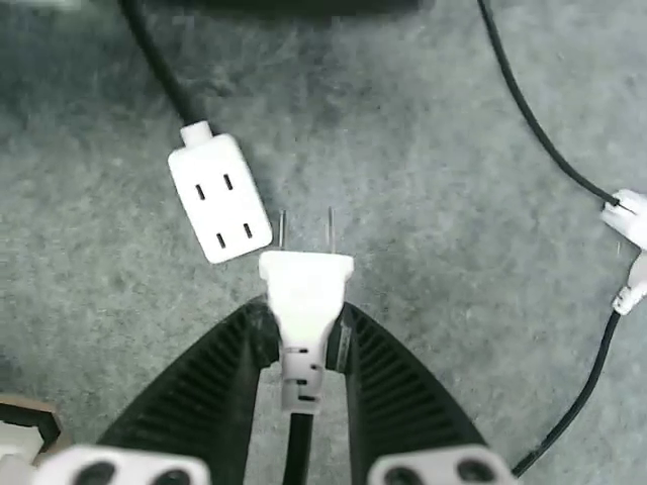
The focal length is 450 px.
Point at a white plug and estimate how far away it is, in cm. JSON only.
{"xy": [305, 284], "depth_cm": 11.6}
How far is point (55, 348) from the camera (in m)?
0.216
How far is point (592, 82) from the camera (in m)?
0.219
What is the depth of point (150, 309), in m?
0.217
